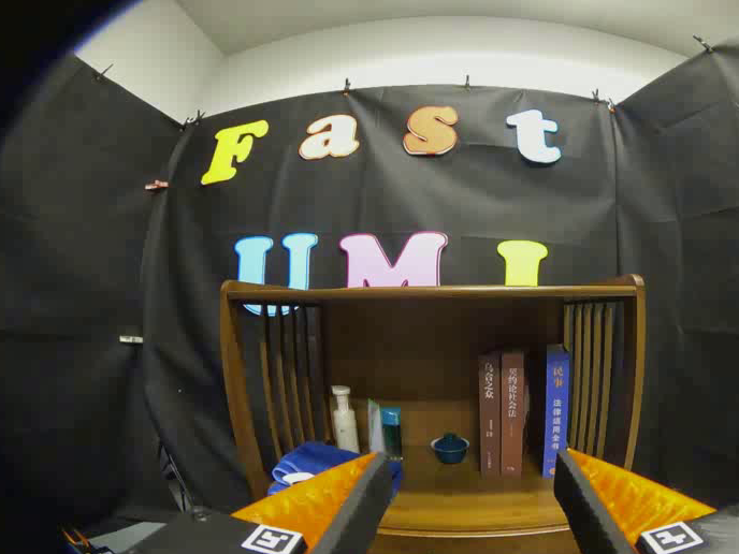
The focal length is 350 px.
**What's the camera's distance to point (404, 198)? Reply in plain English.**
I'd estimate 116.4 cm.

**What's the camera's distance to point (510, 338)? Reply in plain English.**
I'd estimate 67.7 cm.

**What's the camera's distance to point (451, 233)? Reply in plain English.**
I'd estimate 111.9 cm.

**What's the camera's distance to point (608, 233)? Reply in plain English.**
I'd estimate 101.8 cm.

